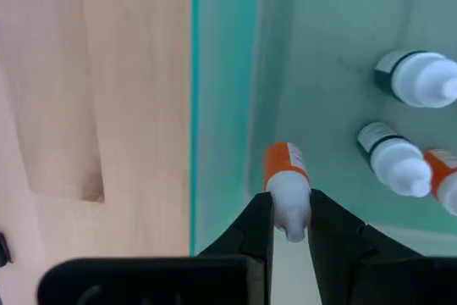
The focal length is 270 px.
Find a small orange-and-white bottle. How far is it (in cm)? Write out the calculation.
Location: (287, 183)
Endpoints: (269, 192), (310, 192)
Span in the image = 310 - 269 = 41 px
Physical span ≈ 1.3 cm
Depth = focal length * physical span / span in the image = 270 * 1.3 / 41 = 8.6 cm
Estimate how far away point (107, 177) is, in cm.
14.4
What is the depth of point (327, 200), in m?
0.094
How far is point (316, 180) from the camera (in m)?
0.134
